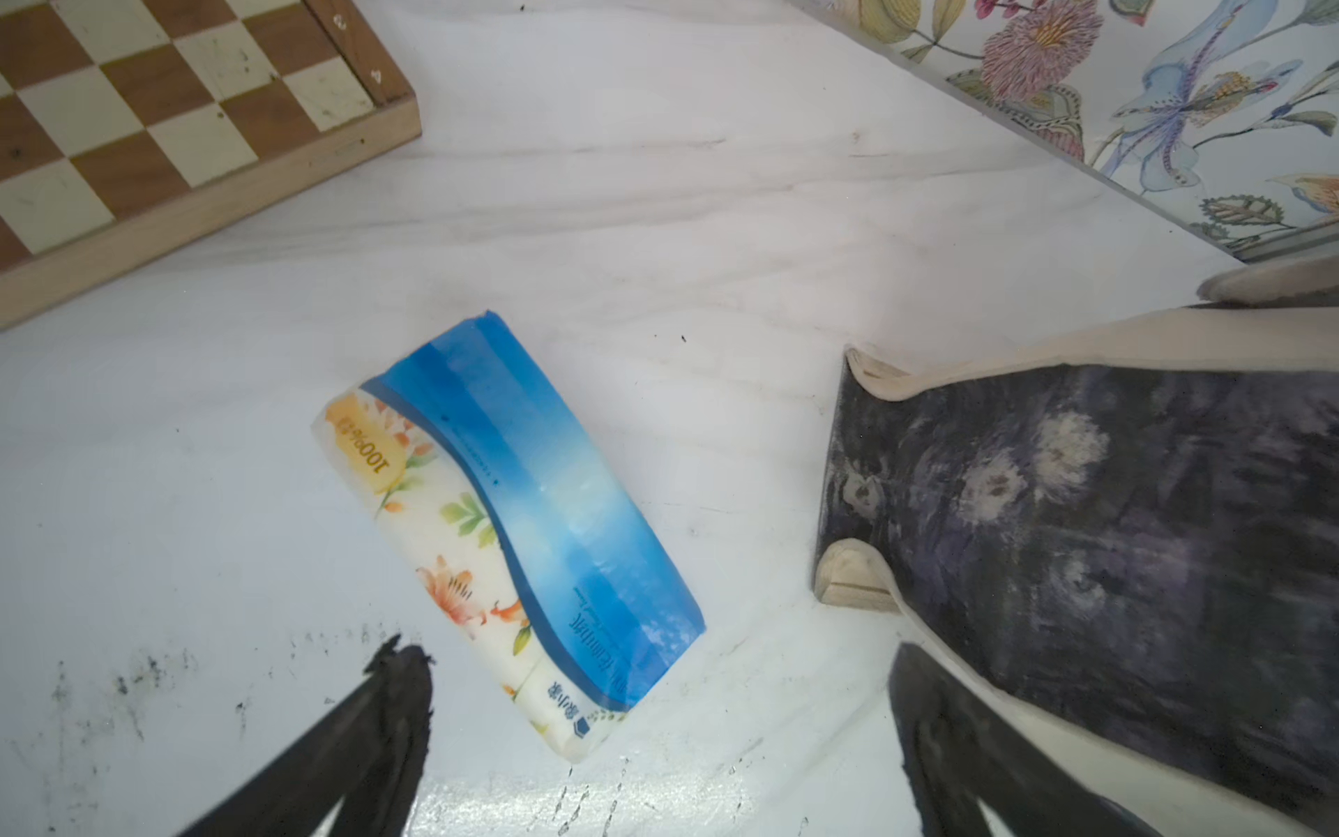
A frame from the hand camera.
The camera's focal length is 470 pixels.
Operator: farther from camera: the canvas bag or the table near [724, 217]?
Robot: the table
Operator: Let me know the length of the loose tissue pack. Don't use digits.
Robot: thirteen centimetres
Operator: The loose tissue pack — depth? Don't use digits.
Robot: fifteen centimetres
